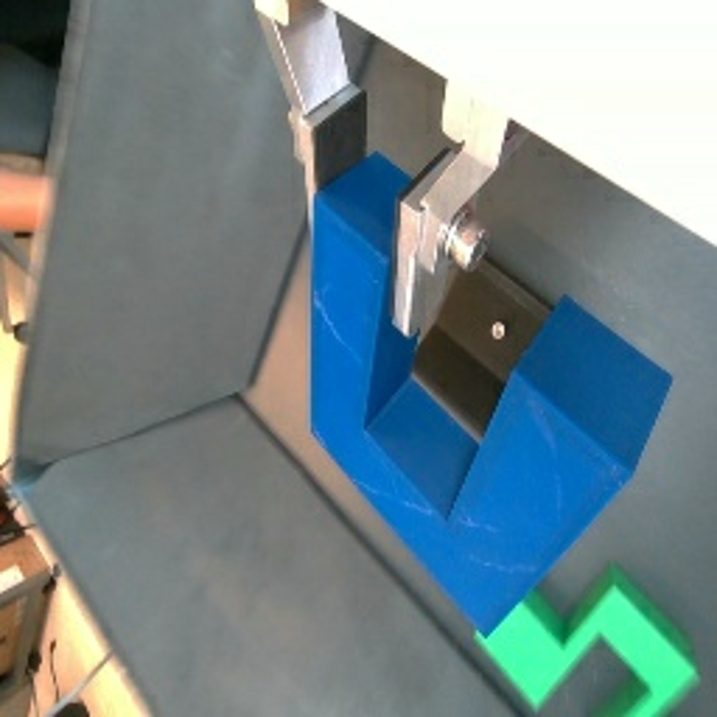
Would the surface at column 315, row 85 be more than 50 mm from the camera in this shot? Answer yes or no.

yes

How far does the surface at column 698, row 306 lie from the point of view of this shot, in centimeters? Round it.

29 cm

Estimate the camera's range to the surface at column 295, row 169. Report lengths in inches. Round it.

16 in

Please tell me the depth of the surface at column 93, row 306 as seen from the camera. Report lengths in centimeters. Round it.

41 cm

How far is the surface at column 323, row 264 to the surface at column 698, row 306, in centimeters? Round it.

29 cm

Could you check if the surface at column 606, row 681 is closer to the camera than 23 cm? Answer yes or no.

no

